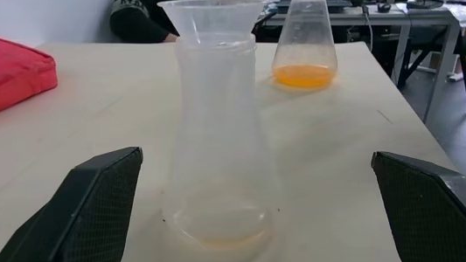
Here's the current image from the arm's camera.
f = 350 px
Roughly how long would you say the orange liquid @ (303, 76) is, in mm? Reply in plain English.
The physical length of the orange liquid @ (303, 76) comes to roughly 89 mm.
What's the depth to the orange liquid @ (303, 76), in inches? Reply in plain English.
Seen from the camera, the orange liquid @ (303, 76) lies at a depth of 19.9 in.
